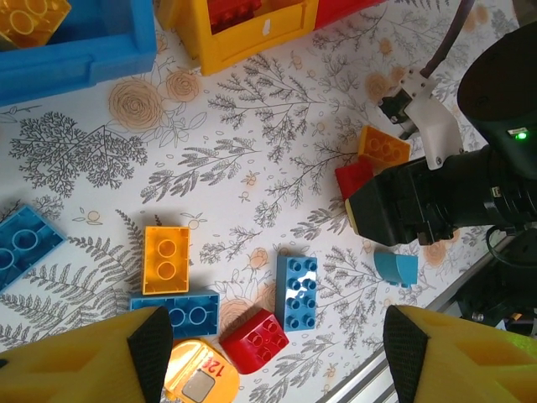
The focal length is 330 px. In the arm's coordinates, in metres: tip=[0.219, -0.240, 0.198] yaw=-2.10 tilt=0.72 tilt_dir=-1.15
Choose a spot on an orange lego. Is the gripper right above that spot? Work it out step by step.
Orange lego: at (166, 243)
Going straight down, the gripper lands at: (173, 273)
Gap right in the picture: about -0.005 m
Gap up in the picture: about 0.023 m
Picture right, in the arm's axes = (cos(yaw), sin(yaw)) = (cos(-2.10), sin(-2.10)) = (-0.505, -0.863)
Picture up, in the arm's axes = (-sin(yaw), cos(yaw)) = (0.863, -0.505)
Move = gap right * picture right + gap up * picture up = -0.005 * (-0.505, -0.863) + 0.023 * (0.863, -0.505) = (0.022, -0.007) m
Goal = tip + move = (0.219, -0.240) + (0.022, -0.007) = (0.241, -0.247) m
Distance to move = sqrt(0.022^2 + (-0.007)^2) = 0.023 m
Lined up (within 0.02 m)? 0.023 >= 0.02, so no
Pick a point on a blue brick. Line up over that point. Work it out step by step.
Blue brick: at (297, 272)
Going straight down, the gripper lands at: (173, 273)
Gap right in the picture: about 0.103 m
Gap up in the picture: about -0.004 m
Picture right, in the arm's axes = (cos(yaw), sin(yaw)) = (cos(-2.10), sin(-2.10)) = (-0.505, -0.863)
Picture up, in the arm's axes = (-sin(yaw), cos(yaw)) = (0.863, -0.505)
Move = gap right * picture right + gap up * picture up = 0.103 * (-0.505, -0.863) + (-0.004) * (0.863, -0.505) = (-0.055, -0.087) m
Goal = tip + move = (0.219, -0.240) + (-0.055, -0.087) = (0.164, -0.327) m
Distance to move = sqrt((-0.055)^2 + (-0.087)^2) = 0.103 m
Lined up already (within 0.02 m)? 0.103 >= 0.02, so no
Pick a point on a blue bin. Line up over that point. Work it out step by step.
Blue bin: at (105, 41)
Going straight down, the gripper lands at: (173, 273)
Gap right in the picture: about -0.051 m
Gap up in the picture: about 0.144 m
Picture right, in the arm's axes = (cos(yaw), sin(yaw)) = (cos(-2.10), sin(-2.10)) = (-0.505, -0.863)
Picture up, in the arm's axes = (-sin(yaw), cos(yaw)) = (0.863, -0.505)
Move = gap right * picture right + gap up * picture up = -0.051 * (-0.505, -0.863) + 0.144 * (0.863, -0.505) = (0.150, -0.029) m
Goal = tip + move = (0.219, -0.240) + (0.150, -0.029) = (0.369, -0.269) m
Distance to move = sqrt(0.150^2 + (-0.029)^2) = 0.153 m
Lined up already (within 0.02 m)? 0.153 >= 0.02, so no
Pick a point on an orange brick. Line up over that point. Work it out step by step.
Orange brick: at (387, 151)
Going straight down, the gripper lands at: (173, 273)
Gap right in the picture: about 0.215 m
Gap up in the picture: about 0.114 m
Picture right, in the arm's axes = (cos(yaw), sin(yaw)) = (cos(-2.10), sin(-2.10)) = (-0.505, -0.863)
Picture up, in the arm's axes = (-sin(yaw), cos(yaw)) = (0.863, -0.505)
Move = gap right * picture right + gap up * picture up = 0.215 * (-0.505, -0.863) + 0.114 * (0.863, -0.505) = (-0.010, -0.243) m
Goal = tip + move = (0.219, -0.240) + (-0.010, -0.243) = (0.209, -0.483) m
Distance to move = sqrt((-0.010)^2 + (-0.243)^2) = 0.243 m
Lined up already (within 0.02 m)? 0.243 >= 0.02, so no
